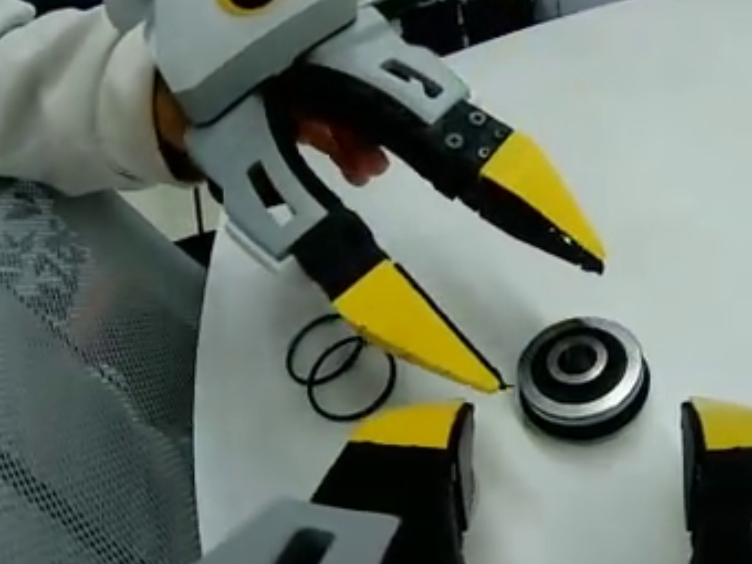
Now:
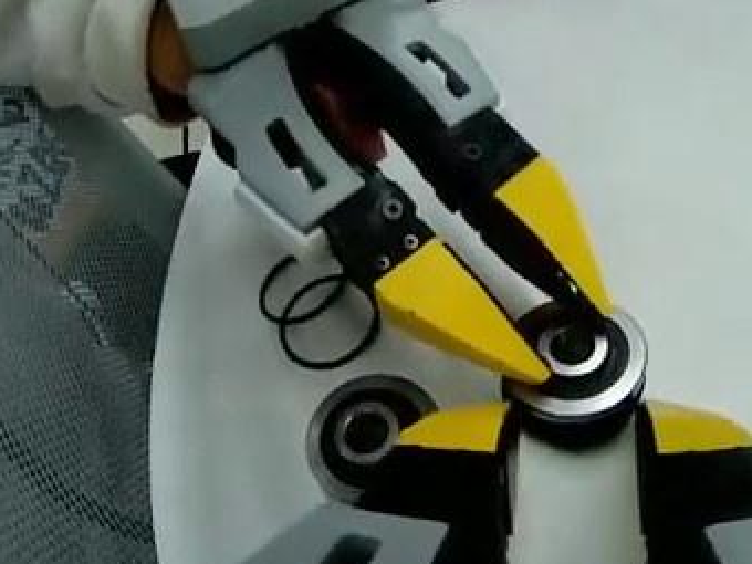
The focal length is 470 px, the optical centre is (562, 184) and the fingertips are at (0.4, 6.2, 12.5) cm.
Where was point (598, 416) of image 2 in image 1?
[602, 418]
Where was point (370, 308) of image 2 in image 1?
[384, 358]
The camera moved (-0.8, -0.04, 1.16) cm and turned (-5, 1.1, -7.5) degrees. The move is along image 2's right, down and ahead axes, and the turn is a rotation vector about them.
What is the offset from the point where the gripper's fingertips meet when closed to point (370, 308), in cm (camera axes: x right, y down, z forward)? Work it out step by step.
Same point in image 1: (384, 358)
Lens distortion: too large to triangulate
Depth ~ 16.5 cm
Right of the camera ~ -7.4 cm
Down from the camera ~ 4.7 cm
From the fingertips = (right, down, depth) - fingertips = (-7.4, 4.7, 16.5) - (0.4, 6.2, 12.5) = (-7.8, -1.5, 4.0) cm
Between the fingers? no
